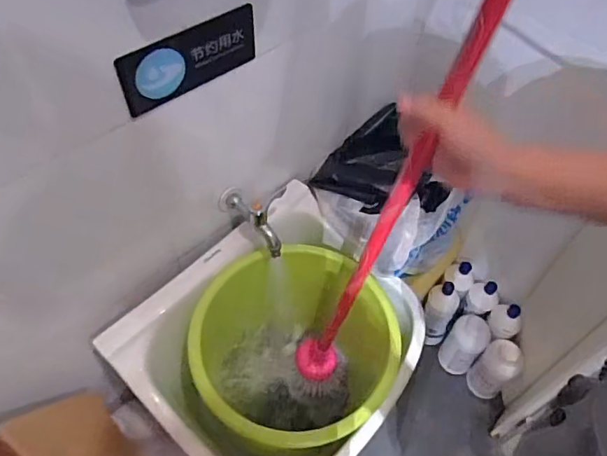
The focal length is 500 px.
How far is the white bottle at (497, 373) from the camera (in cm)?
122.4
